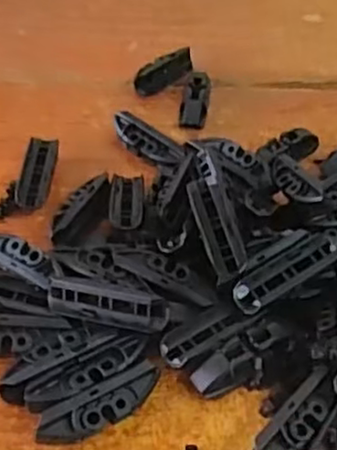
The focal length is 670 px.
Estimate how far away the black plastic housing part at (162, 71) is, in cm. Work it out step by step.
Edges: (133, 88), (191, 57)
Real span ≈ 5.6 cm
Span in pixels = √((191 - 133)² + (88 - 57)²) = 66 px
Distance = focal length × real span / span in pixels = 670 × 5.6 / 66 = 56.8 cm
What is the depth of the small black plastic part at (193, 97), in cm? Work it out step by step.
Edges: (201, 71), (190, 128)
Real span ≈ 4.8 cm
Span in pixels = √((201 - 190)² + (128 - 71)²) = 58 px
Distance = focal length × real span / span in pixels = 670 × 4.8 / 58 = 55.4 cm
